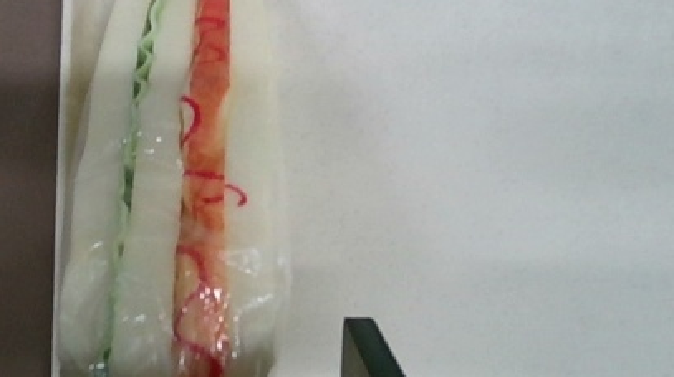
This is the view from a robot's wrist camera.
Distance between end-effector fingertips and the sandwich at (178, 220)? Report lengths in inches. 1.3 in.
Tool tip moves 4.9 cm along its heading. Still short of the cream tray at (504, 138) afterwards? Yes.
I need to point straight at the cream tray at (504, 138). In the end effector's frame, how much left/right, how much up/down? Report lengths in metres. Right 0.105 m and up 0.038 m.
